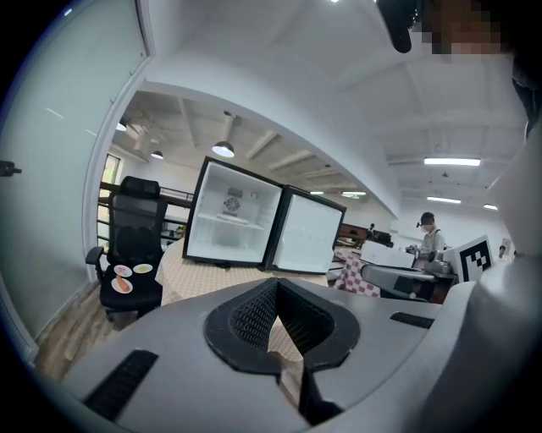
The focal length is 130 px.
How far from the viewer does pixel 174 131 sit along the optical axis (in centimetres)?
348.1

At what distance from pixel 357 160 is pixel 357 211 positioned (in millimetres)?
3791

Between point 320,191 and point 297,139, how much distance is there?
408.5 cm

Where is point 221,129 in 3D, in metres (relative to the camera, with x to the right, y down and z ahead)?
(-1.715, -2.835, 3.595)

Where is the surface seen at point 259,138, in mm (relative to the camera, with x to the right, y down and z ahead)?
(-462, -2567, 3858)

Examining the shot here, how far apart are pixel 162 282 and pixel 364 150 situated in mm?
3642

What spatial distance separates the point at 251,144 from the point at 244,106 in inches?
135.45

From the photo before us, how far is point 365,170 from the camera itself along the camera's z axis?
247.3cm

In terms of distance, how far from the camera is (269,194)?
2.436ft

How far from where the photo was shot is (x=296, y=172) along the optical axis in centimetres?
530.1

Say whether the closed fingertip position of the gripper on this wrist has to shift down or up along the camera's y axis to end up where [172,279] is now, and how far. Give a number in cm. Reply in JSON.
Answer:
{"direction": "down", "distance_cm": 19.0}

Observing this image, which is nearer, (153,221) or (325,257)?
(325,257)

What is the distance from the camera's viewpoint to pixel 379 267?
144 mm

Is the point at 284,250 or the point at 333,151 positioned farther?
the point at 333,151

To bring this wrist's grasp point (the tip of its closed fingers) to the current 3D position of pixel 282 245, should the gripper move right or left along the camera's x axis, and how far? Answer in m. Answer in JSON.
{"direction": "right", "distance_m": 0.037}

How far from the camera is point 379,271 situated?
14.0 centimetres

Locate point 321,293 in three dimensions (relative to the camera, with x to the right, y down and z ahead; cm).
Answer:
(3.4, 5.6, 7.9)

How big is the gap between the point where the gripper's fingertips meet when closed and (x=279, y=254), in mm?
556

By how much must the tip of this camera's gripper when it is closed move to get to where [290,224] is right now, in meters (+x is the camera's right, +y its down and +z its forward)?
(0.077, -0.007, 0.543)

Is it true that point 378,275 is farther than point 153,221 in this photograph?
No

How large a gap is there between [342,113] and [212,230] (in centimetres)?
286.1

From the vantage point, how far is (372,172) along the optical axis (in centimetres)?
265.5

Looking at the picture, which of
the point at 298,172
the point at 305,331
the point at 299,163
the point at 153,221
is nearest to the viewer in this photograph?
the point at 305,331

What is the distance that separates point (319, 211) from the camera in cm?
69.4

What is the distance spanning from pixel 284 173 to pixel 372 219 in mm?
4432

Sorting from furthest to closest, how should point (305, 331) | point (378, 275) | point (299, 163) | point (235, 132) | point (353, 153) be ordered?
point (299, 163) > point (235, 132) > point (353, 153) > point (378, 275) > point (305, 331)

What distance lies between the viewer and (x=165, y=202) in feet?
3.218
